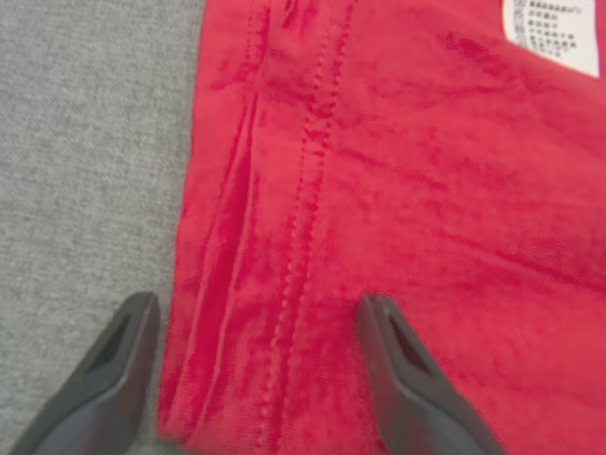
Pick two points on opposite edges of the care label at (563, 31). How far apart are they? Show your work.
Physical span ≈ 2.6 cm
Edge pixels: (503, 20), (596, 37)
Span in pixels = √((596 - 503)² + (37 - 20)²) = 95 px
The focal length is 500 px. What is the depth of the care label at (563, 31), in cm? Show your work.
Distance = focal length · physical span / span in pixels = 500 · 2.6 / 95 = 13.7 cm
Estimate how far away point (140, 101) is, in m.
0.121
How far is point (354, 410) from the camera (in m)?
0.100
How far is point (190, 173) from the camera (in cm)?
11.1
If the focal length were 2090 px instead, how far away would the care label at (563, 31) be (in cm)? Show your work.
Distance = focal length · physical span / span in pixels = 2090 · 2.6 / 95 = 57.2 cm
